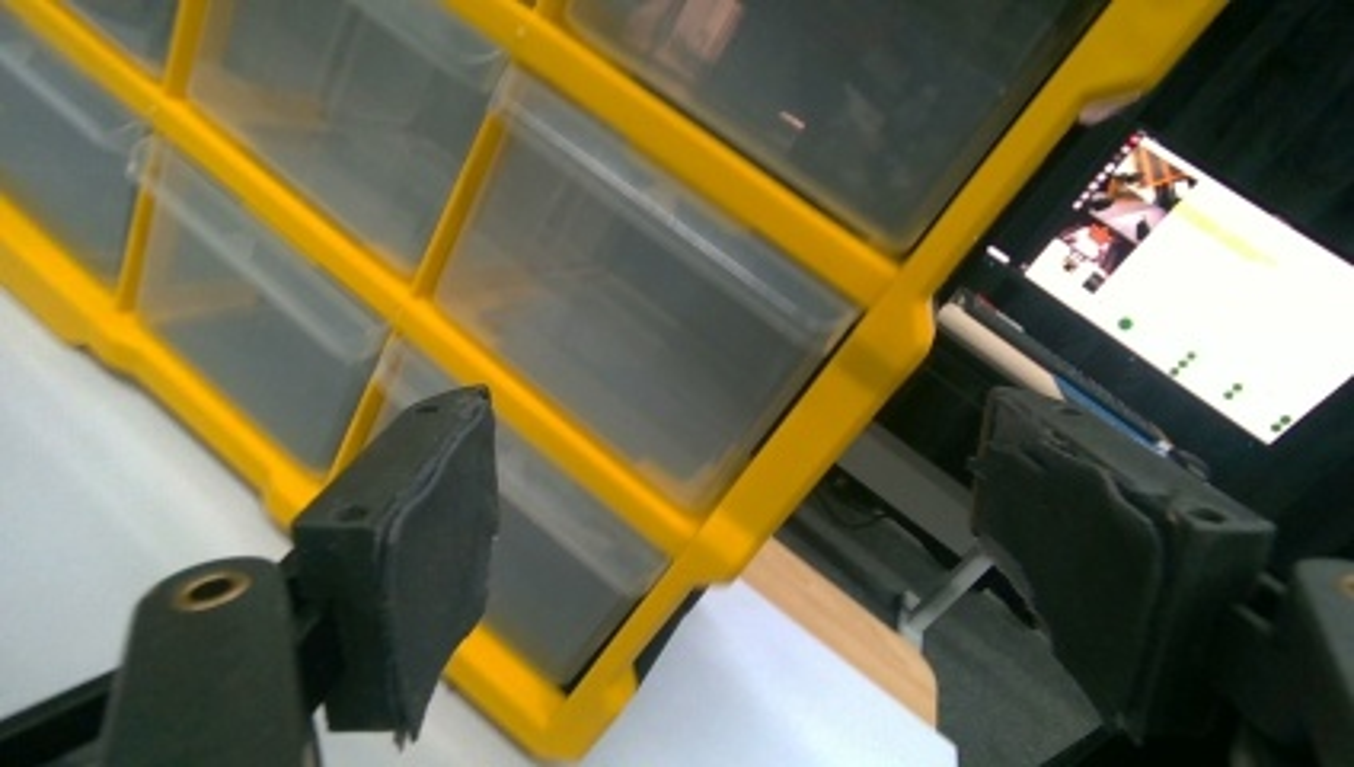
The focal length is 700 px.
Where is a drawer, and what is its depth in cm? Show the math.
Pixel: (640, 308)
Endpoints: (481, 196), (780, 414)
Span in pixels = √((780 - 481)² + (414 - 196)²) = 370 px
Actual span ≈ 11.0 cm
Distance = focal length × actual span / span in pixels = 700 × 11.0 / 370 = 20.8 cm
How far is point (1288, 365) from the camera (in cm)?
126.2
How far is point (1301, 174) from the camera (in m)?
1.247
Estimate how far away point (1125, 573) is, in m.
0.071
